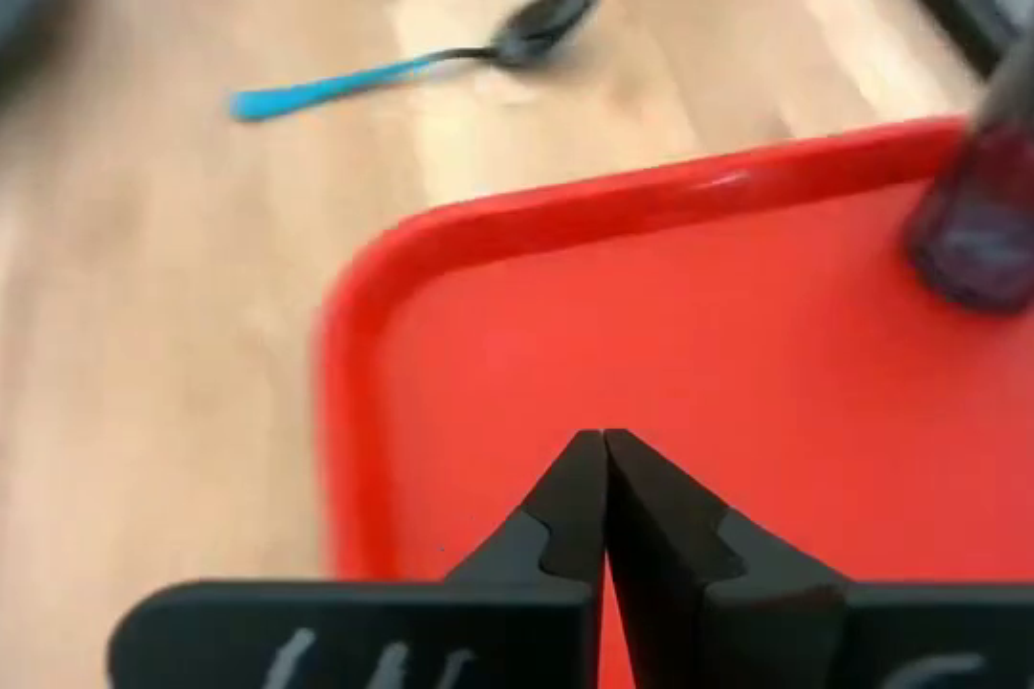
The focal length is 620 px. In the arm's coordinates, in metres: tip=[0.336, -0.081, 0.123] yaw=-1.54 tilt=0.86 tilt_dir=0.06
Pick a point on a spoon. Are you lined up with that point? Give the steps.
Spoon: pixel (533, 29)
Going straight down, the gripper lands at: (583, 569)
Offset right in the picture ≈ -0.018 m
Offset up in the picture ≈ 0.270 m
Picture right, in the arm's axes = (cos(yaw), sin(yaw)) = (cos(-1.54), sin(-1.54)) = (0.031, -1.000)
Picture up, in the arm's axes = (-sin(yaw), cos(yaw)) = (1.000, 0.031)
Move = offset right * picture right + offset up * picture up = -0.018 * (0.031, -1.000) + 0.270 * (1.000, 0.031) = (0.269, 0.026) m
Goal = tip + move = (0.336, -0.081) + (0.269, 0.026) = (0.605, -0.055) m
Length of the move = sqrt(0.269^2 + 0.026^2) = 0.270 m
Lined up (within 0.02 m)? 0.270 >= 0.02, so no
